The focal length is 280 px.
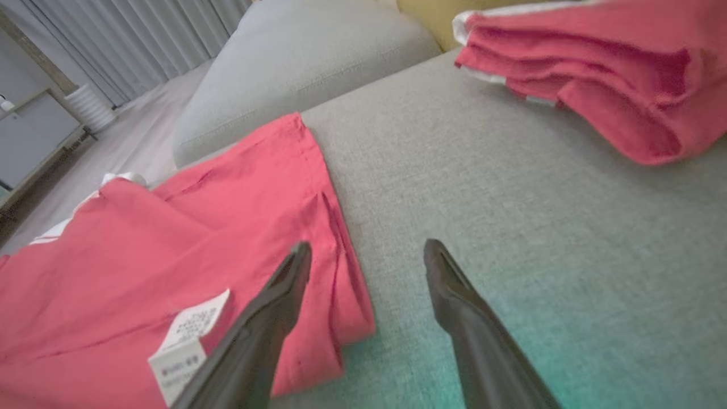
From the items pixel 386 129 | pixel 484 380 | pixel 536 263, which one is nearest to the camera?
pixel 484 380

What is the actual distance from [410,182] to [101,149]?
2.94 m

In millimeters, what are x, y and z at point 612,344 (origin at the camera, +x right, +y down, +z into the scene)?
(85, 40, 92)

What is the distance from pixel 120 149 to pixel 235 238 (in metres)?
2.46

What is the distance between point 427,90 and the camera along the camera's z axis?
0.785 feet

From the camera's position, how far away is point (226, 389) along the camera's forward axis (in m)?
0.06

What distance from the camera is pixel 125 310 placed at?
0.520ft

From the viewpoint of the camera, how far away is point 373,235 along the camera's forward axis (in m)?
0.15

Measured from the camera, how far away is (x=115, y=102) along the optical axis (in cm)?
314.5

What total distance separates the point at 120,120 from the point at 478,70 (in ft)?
11.55

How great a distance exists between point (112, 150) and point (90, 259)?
2477 mm

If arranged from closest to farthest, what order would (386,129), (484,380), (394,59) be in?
(484,380) < (386,129) < (394,59)

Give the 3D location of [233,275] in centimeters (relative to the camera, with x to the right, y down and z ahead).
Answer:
(-7.2, 2.7, 15.2)

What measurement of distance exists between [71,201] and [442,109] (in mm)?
2219

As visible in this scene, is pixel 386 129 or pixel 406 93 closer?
pixel 386 129

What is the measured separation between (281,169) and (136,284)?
118 mm

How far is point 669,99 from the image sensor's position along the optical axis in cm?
11.0

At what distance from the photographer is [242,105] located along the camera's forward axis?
497mm

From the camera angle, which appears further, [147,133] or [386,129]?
[147,133]

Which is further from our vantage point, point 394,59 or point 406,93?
point 394,59

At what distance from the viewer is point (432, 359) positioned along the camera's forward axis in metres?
0.10

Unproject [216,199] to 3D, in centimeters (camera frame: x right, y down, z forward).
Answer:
(-11.4, -2.2, 21.5)

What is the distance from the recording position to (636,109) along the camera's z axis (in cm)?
11.8
